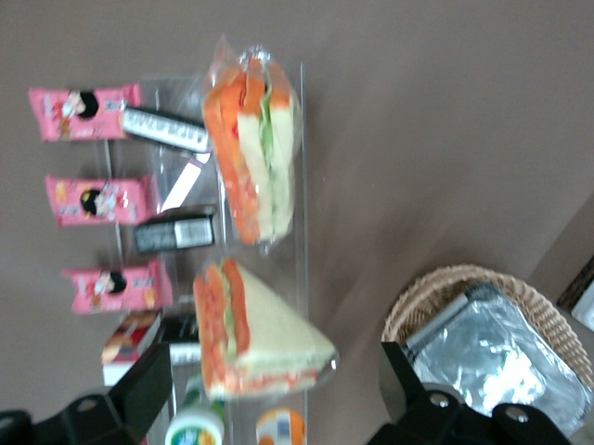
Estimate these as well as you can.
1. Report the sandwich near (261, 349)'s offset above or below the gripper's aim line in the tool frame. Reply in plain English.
The TCP, moving up or down in the end effector's frame to center on the sandwich near (261, 349), needs to go 42 mm down.
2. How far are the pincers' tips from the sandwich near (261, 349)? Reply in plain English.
Straight-line range from the fingertips to the sandwich near (261, 349): 92 mm.
